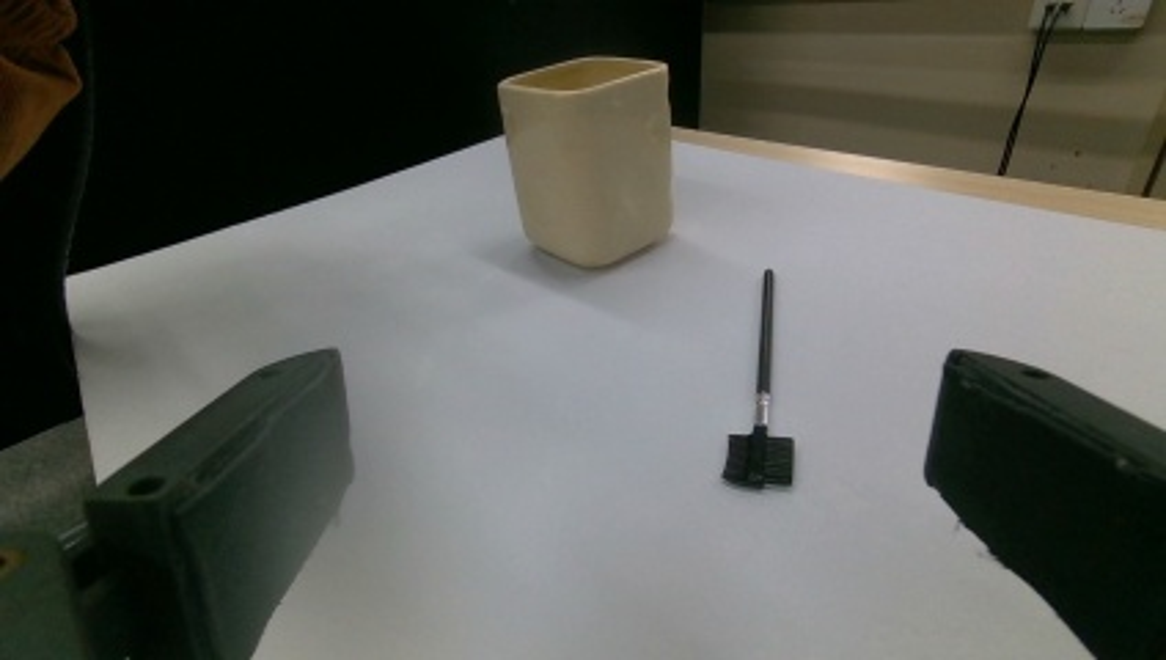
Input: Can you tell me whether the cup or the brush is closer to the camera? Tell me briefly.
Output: The brush, it seems.
